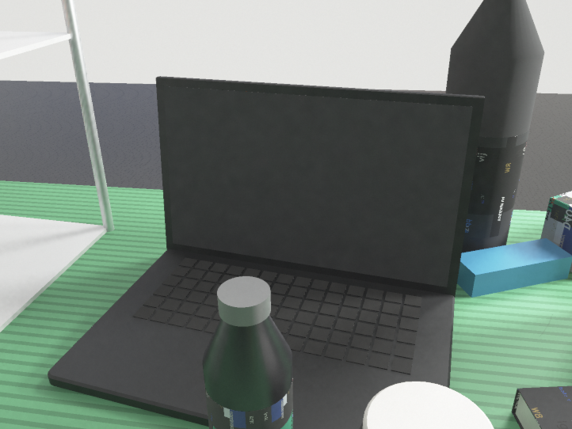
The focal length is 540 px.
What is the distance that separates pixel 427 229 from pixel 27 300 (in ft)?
1.360

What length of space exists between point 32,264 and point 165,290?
7.06 inches

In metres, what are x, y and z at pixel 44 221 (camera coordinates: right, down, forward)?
(-0.322, 0.009, 0.713)

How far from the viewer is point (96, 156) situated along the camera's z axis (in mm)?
648

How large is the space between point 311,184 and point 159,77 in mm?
195

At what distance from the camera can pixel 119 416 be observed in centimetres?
42.6

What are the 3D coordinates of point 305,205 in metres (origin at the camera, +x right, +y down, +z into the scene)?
(0.020, -0.010, 0.559)

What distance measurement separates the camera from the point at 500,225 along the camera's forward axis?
1.936ft

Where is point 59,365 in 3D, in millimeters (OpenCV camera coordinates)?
(-194, 130, 461)

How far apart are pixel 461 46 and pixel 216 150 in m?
0.267

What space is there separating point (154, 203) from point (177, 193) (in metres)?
0.181

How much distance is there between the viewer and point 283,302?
21.15 inches

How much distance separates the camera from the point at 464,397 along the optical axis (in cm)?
31.2

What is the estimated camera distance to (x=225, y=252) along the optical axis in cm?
61.0

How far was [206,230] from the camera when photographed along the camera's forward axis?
60.7cm

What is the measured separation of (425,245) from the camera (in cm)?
53.5

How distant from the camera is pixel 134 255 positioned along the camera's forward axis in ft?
2.110

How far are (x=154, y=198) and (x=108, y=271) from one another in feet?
0.633
